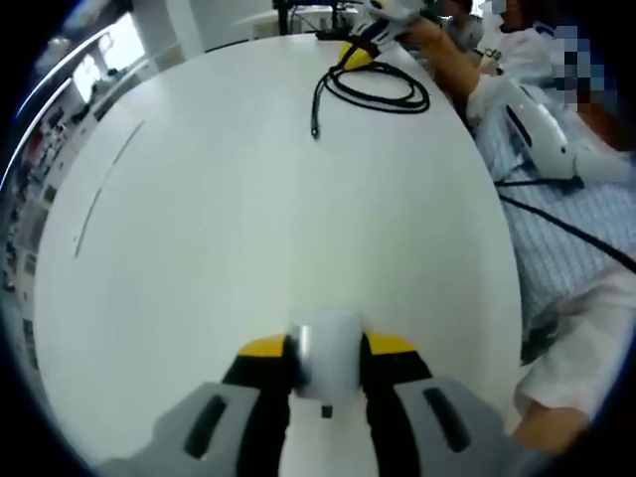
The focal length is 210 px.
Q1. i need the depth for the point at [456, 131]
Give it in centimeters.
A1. Close to 20.4 cm.

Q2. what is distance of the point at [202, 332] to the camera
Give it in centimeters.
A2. 12.3 cm from the camera.

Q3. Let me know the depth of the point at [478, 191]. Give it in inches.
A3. Looks like 6.6 in.

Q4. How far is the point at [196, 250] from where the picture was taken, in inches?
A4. Somewhere near 5.8 in.

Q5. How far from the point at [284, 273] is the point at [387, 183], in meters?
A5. It comes to 0.111 m.

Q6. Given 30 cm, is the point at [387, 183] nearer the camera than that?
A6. yes

